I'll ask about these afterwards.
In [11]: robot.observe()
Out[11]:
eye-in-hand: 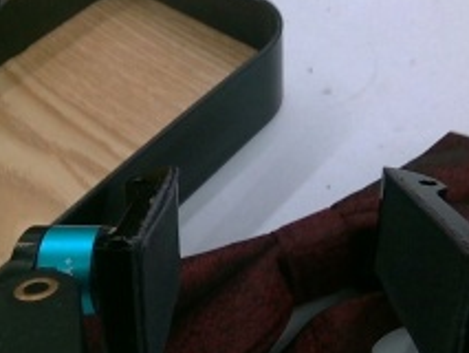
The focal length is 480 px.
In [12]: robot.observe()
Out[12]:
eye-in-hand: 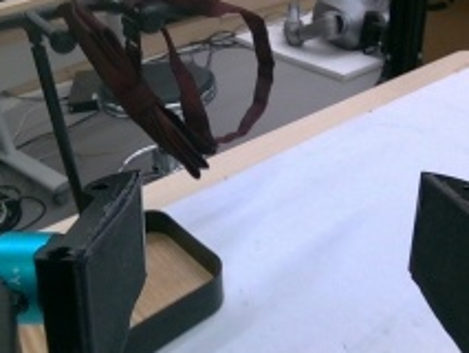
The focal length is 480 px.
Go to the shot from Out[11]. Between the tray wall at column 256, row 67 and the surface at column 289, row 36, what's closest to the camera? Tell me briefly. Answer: The tray wall at column 256, row 67 is in front.
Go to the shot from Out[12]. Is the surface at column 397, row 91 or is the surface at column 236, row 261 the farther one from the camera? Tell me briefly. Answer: The surface at column 397, row 91, it's more distant.
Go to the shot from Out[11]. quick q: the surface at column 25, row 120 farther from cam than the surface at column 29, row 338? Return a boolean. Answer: true
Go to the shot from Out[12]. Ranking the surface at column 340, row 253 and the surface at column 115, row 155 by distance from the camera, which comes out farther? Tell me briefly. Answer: The farther one is the surface at column 115, row 155.
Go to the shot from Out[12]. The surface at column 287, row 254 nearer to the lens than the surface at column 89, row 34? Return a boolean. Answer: false
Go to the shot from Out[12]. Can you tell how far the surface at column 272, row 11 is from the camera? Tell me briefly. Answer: Depth: 309.2 centimeters.
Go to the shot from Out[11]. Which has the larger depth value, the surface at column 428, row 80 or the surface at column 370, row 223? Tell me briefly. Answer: The surface at column 428, row 80 is the more distant one.
